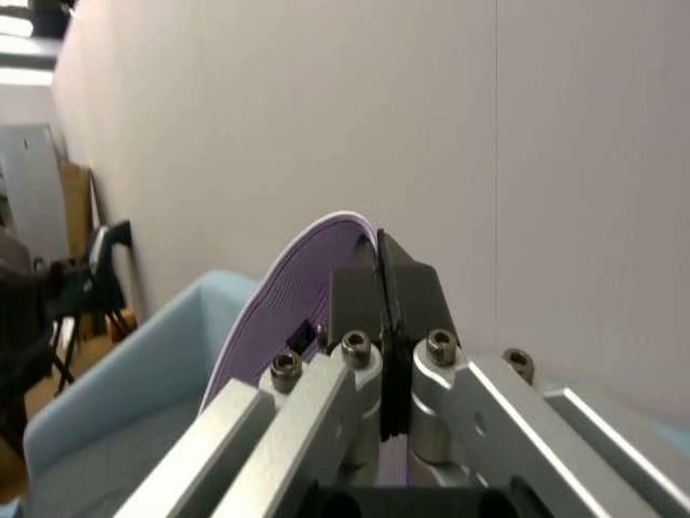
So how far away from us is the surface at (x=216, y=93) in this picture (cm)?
Around 127.9cm.

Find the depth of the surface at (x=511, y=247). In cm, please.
Around 61.5cm.

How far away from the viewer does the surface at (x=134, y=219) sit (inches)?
Around 93.7in.

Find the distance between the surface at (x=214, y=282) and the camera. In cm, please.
Around 140.7cm.

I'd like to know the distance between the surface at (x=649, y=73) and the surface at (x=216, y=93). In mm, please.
Around 1229mm.

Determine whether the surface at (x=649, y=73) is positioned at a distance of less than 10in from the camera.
No.

